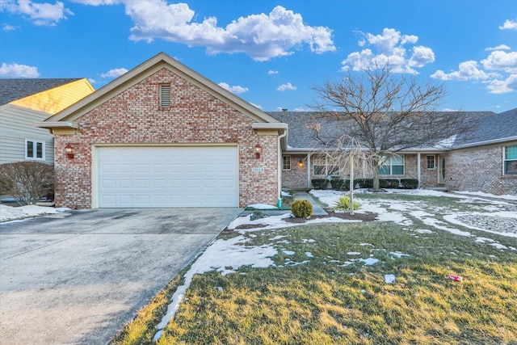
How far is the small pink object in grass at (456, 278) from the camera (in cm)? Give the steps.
Edges: (447, 276), (463, 279)
Actual size ≈ 19.3 cm
Apparent size = √((463 - 447)² + (279 - 276)²) = 16 px
Focal length ≈ 270 px
Depth = focal length · actual size / apparent size = 270 · 19.3 / 16 = 325.7 cm
